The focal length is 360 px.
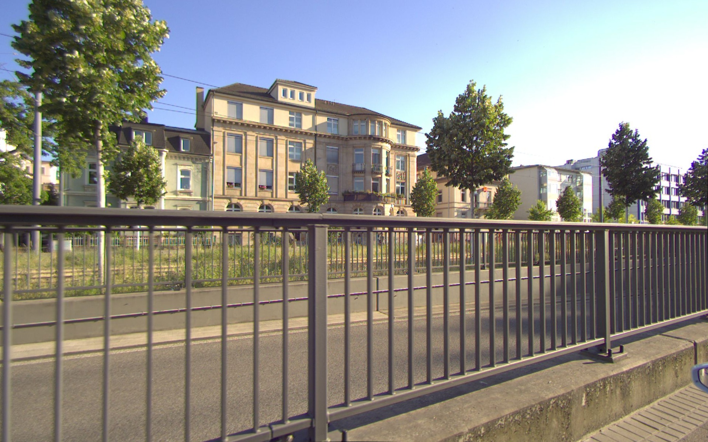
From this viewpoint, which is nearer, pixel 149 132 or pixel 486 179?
pixel 486 179

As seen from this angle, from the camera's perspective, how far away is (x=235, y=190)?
133 feet

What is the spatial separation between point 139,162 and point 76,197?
20.6 m

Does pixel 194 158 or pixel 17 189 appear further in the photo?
pixel 194 158

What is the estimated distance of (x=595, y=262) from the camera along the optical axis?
2.82m

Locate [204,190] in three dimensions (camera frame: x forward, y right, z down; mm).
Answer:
(38879, -16358, -3365)

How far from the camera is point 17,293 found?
6.26 meters

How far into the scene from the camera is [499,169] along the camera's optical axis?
11.6 m

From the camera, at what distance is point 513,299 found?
951cm

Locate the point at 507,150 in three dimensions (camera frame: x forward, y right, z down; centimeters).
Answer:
(1116, 463, -217)

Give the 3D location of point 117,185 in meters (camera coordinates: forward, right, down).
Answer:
(18.51, -12.22, -1.88)

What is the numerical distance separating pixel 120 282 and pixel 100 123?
10.6 ft

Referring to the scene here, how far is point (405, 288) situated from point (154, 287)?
200 inches

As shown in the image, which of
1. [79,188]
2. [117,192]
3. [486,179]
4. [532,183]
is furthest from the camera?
[532,183]

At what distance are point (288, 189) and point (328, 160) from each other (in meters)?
6.54

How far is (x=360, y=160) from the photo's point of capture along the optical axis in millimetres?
47157

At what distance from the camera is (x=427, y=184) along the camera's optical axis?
2869cm

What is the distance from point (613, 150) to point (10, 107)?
38.0 m

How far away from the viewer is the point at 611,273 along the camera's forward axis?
9.25ft

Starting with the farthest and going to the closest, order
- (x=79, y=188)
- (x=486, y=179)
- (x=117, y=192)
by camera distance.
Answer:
(x=79, y=188)
(x=117, y=192)
(x=486, y=179)

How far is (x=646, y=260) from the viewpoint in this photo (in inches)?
131

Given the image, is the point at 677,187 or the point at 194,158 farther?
the point at 194,158

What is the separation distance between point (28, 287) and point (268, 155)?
127 ft
